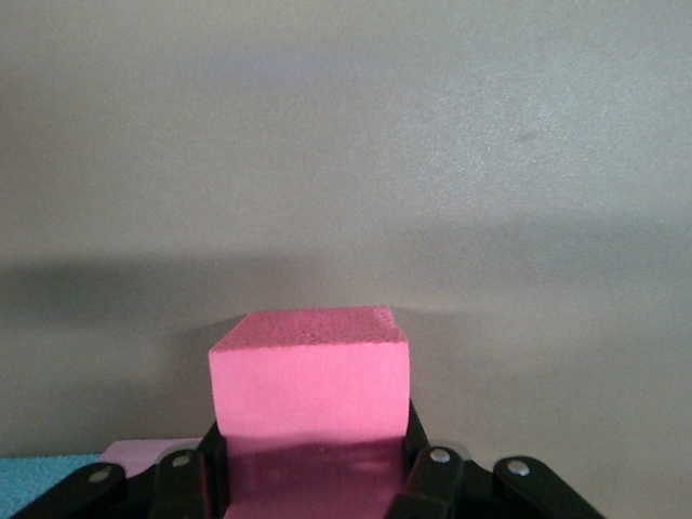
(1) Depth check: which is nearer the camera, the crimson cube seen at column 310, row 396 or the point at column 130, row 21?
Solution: crimson cube seen at column 310, row 396
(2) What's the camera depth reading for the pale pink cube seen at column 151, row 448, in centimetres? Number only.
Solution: 18.4
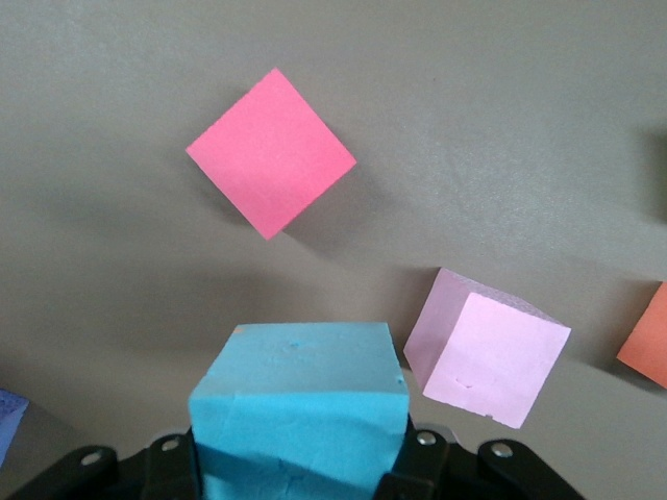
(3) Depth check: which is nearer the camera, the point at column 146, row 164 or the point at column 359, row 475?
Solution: point at column 359, row 475
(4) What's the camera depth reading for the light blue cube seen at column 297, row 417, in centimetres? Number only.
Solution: 11.3
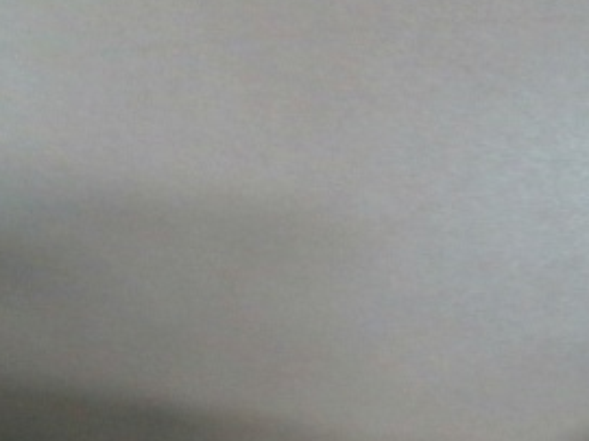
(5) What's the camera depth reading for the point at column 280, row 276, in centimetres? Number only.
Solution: 29.3
